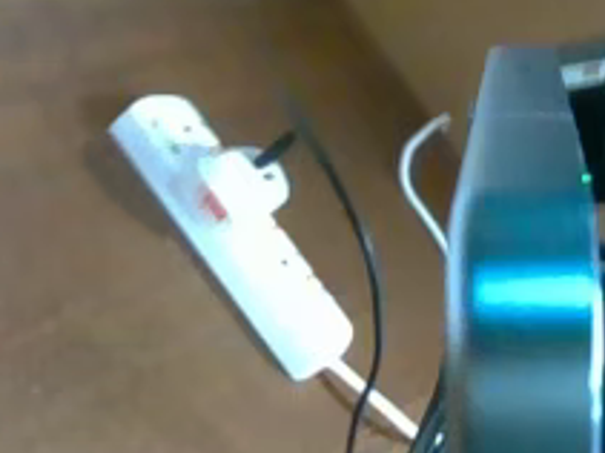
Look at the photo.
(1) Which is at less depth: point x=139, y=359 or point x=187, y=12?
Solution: Point x=139, y=359.
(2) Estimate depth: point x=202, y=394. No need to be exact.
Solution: 56 cm.
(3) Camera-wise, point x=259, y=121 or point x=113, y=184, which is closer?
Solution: Point x=113, y=184.
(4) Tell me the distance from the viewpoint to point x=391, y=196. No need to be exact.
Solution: 84 cm.
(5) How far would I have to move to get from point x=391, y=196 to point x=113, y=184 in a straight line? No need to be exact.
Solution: 30 cm.
